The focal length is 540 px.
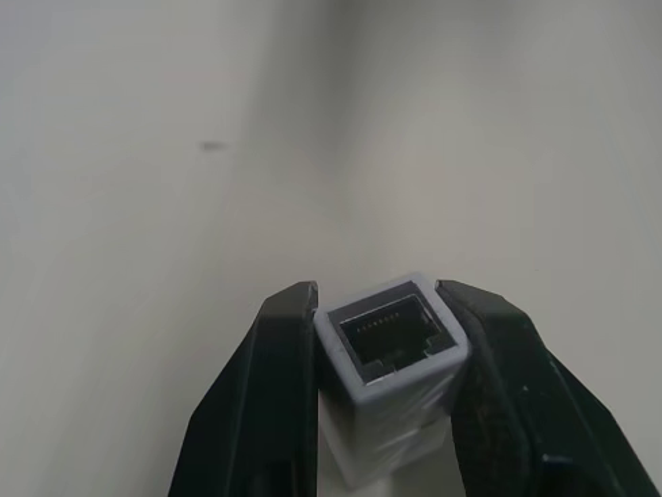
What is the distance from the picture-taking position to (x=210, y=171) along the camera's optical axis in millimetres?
147

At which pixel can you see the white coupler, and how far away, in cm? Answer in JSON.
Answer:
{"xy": [395, 356], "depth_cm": 7.6}

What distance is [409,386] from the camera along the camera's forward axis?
7.4 cm

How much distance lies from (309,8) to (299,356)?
16.0 cm

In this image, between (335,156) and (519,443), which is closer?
(519,443)

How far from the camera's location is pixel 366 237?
0.439ft

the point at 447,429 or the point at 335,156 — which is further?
the point at 335,156

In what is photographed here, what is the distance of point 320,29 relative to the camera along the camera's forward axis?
0.186 meters

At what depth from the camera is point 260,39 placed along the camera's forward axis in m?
0.181

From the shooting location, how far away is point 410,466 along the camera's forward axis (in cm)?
9.7

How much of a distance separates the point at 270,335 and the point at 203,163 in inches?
3.47

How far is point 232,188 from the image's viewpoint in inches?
5.63

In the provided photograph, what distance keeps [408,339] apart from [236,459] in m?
0.031

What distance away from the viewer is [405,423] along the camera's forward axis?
0.083m

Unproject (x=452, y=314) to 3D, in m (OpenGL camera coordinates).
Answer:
(0.018, -0.010, -0.079)

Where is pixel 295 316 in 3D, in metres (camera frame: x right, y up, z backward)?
(-0.005, -0.010, -0.077)

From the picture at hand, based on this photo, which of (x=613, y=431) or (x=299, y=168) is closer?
(x=613, y=431)

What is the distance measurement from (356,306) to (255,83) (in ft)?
0.360
